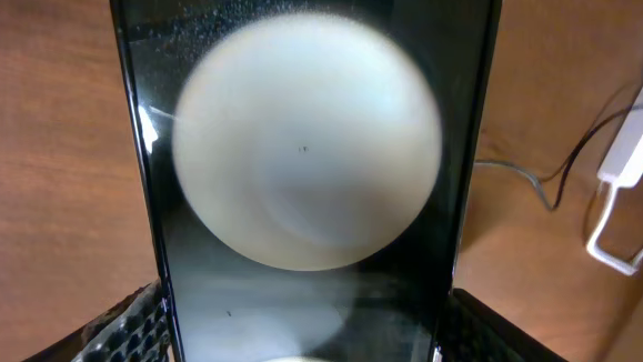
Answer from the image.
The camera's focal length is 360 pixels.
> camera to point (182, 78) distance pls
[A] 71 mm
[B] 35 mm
[A] 71 mm
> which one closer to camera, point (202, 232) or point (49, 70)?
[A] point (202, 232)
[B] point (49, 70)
[A] point (202, 232)
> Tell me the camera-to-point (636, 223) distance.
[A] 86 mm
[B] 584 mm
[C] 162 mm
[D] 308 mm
[B] 584 mm
